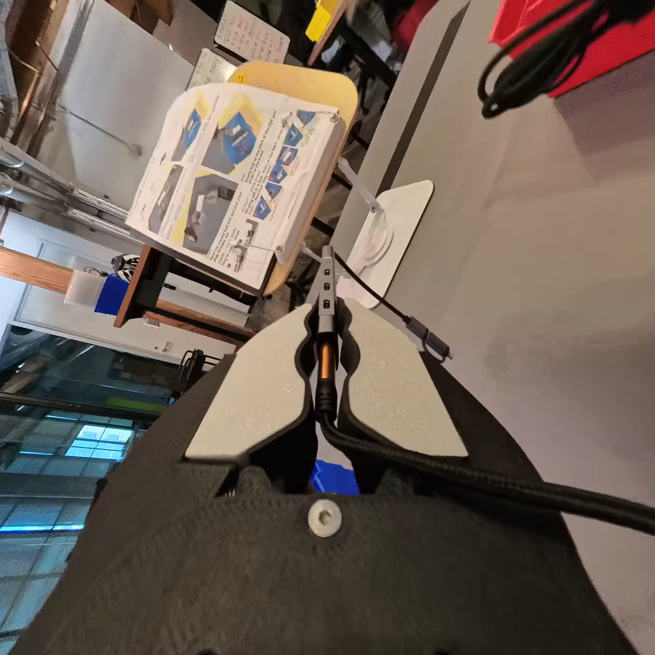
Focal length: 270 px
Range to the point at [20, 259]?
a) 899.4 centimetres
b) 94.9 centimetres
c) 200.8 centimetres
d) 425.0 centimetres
c)
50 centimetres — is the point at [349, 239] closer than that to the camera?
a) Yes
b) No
b)
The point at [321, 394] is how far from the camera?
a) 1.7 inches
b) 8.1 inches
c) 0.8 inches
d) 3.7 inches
d)
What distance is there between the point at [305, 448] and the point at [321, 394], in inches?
0.8 inches
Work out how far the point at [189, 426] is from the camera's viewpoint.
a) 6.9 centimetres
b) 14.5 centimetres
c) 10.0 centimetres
a)
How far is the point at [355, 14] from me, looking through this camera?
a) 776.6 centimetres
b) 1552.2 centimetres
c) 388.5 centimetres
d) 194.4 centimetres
d)
